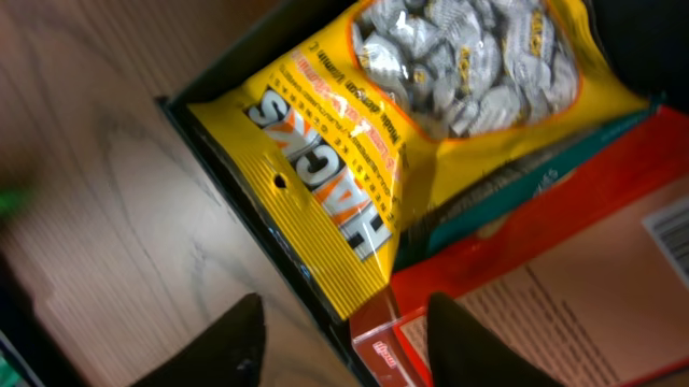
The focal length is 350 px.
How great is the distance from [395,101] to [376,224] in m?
0.051

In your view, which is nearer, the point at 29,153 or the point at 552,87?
the point at 552,87

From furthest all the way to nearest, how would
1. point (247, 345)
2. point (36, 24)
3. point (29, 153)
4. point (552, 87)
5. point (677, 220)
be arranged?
point (29, 153) > point (36, 24) > point (552, 87) > point (677, 220) > point (247, 345)

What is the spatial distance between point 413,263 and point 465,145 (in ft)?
0.185

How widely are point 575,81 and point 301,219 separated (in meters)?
0.122

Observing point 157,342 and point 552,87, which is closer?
point 552,87

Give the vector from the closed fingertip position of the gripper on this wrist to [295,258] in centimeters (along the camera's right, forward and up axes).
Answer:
(-1.9, 5.3, 0.7)

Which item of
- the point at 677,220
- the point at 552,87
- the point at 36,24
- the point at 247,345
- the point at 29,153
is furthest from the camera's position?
the point at 29,153

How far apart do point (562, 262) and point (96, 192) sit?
287 mm

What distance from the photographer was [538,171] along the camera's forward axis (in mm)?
146

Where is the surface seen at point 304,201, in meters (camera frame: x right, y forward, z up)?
(-0.016, 0.150, -0.004)

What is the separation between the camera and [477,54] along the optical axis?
0.457 ft

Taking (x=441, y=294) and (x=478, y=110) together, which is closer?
(x=441, y=294)

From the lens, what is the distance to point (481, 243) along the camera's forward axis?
13.8 cm

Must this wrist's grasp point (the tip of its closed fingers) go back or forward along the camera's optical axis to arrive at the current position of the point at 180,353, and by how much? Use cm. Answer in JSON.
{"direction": "back", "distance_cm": 3.3}

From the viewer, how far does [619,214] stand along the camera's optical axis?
0.111 meters

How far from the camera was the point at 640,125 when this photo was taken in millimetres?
125

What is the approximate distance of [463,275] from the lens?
131 millimetres

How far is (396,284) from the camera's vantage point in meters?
0.147

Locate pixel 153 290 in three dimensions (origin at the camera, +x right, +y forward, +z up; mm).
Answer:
(-140, 259, -74)

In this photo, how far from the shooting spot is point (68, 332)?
0.283m

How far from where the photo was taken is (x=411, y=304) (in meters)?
0.133

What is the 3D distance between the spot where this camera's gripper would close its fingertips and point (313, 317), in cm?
6.2

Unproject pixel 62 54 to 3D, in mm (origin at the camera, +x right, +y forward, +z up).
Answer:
(-189, 235, 94)

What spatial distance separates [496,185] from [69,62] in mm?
280

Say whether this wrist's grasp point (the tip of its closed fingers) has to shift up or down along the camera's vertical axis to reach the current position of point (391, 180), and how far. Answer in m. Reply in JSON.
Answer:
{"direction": "up", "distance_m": 0.040}

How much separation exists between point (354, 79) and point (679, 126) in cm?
11.2
